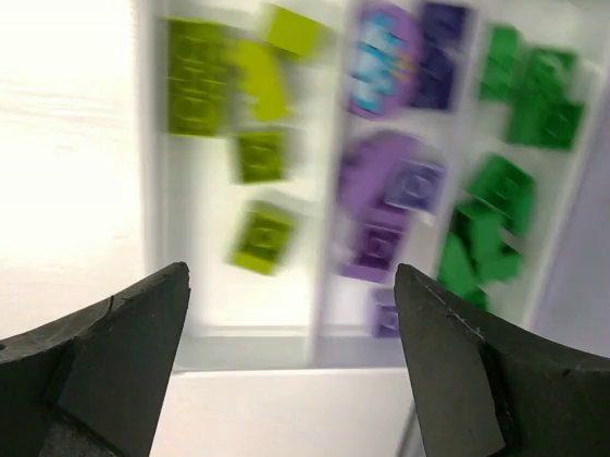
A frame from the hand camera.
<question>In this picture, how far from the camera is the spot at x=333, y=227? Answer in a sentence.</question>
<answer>The distance between the lens and the spot at x=333, y=227 is 30.5 centimetres.</answer>
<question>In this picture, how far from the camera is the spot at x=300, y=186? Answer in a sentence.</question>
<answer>The distance between the lens and the spot at x=300, y=186 is 29.1 centimetres.</answer>
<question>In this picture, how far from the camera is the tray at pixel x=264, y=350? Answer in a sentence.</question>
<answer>The distance between the lens and the tray at pixel x=264, y=350 is 31.6 centimetres.</answer>
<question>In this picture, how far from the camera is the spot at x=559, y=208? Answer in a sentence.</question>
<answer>The distance between the lens and the spot at x=559, y=208 is 28.6 centimetres.</answer>
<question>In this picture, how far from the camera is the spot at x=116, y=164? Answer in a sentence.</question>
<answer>The distance between the lens and the spot at x=116, y=164 is 27.3 centimetres.</answer>
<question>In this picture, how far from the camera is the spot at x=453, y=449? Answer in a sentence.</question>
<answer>The distance between the lens and the spot at x=453, y=449 is 9.1 centimetres.</answer>
